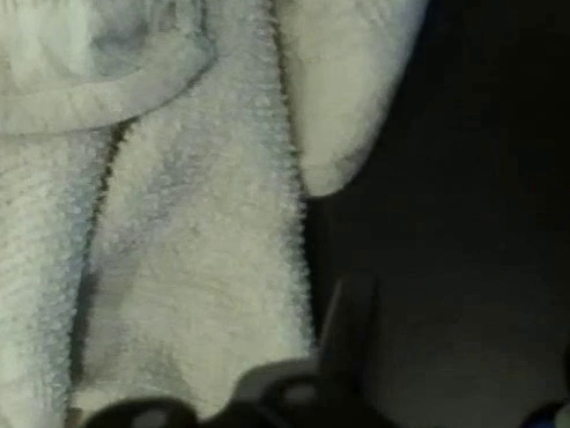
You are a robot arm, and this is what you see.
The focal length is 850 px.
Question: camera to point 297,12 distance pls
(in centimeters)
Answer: 25.4cm

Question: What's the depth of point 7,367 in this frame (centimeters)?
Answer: 29.6cm

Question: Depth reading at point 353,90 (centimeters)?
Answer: 25.5cm

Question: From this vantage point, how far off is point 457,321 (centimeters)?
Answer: 28.7cm

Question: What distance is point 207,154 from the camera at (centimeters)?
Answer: 27.1cm

